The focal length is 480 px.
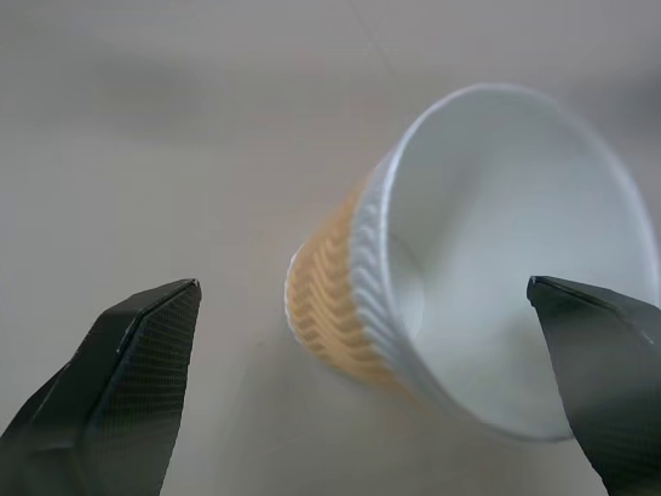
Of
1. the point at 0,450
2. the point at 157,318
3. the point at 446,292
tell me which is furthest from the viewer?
the point at 446,292

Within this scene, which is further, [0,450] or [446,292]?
[446,292]

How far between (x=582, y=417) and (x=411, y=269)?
0.093 m

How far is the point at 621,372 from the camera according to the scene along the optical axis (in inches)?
2.90

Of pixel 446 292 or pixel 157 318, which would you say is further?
pixel 446 292

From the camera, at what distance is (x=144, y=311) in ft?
0.248

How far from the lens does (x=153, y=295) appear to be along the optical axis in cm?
8.5

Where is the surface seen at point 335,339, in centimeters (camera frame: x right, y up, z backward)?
(0.1, -2.4, -12.2)

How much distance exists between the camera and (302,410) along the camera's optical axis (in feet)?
0.508

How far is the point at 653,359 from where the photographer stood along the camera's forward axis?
6.8 cm

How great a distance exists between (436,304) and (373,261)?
0.252ft

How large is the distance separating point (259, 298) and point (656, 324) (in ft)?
0.385

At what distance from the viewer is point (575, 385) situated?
85 mm

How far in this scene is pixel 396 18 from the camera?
225 millimetres

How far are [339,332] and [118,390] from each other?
0.211 feet

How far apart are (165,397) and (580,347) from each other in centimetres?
7.3

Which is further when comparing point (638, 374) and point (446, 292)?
point (446, 292)

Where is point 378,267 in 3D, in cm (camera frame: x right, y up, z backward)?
(1.0, -0.4, -9.6)

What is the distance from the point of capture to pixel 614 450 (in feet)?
0.245

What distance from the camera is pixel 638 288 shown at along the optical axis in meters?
0.114

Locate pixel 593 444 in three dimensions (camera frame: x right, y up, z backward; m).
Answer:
(0.044, -0.033, -0.079)

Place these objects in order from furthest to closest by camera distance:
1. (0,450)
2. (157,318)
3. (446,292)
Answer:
(446,292)
(157,318)
(0,450)
